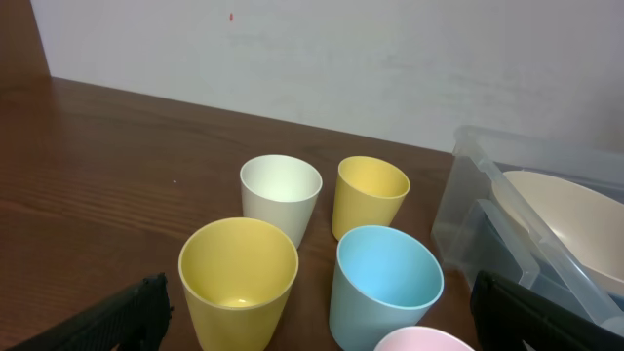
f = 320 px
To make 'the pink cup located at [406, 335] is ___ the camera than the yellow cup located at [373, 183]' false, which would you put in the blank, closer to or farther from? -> Farther from.
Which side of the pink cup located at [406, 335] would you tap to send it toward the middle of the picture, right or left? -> Right.
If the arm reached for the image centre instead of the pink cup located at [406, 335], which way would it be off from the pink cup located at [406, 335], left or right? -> Left.
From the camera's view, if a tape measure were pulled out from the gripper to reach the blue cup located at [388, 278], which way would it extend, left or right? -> Right.
